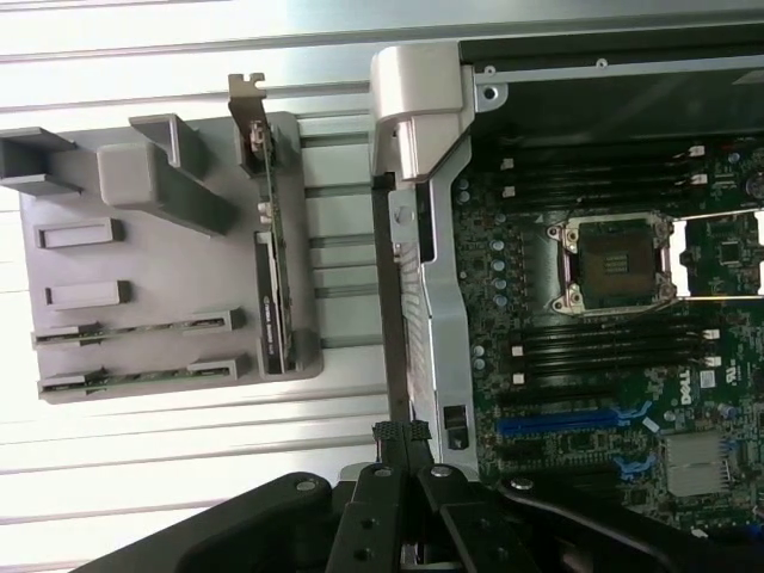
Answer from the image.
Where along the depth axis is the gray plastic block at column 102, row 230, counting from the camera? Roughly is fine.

approximately 347mm

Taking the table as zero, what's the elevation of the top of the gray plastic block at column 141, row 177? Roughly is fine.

approximately 147mm

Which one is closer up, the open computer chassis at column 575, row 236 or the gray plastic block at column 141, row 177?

the gray plastic block

